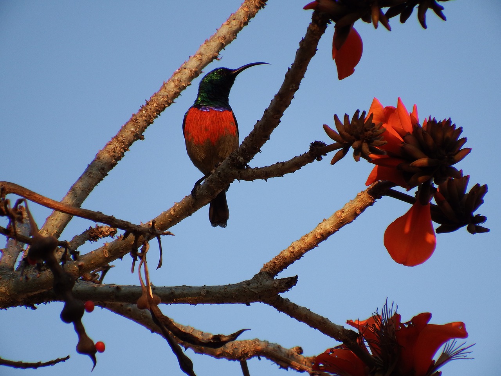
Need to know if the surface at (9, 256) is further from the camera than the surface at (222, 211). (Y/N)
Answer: N.
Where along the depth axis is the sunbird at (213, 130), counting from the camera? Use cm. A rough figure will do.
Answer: Around 48cm.
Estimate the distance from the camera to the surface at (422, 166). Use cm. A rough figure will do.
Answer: Around 19cm.
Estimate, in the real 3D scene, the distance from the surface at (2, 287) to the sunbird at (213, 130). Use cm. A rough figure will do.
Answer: Around 25cm.
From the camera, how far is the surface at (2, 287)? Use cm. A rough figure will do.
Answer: Around 25cm.
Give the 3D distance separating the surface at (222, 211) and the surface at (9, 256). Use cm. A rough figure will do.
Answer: Around 25cm.
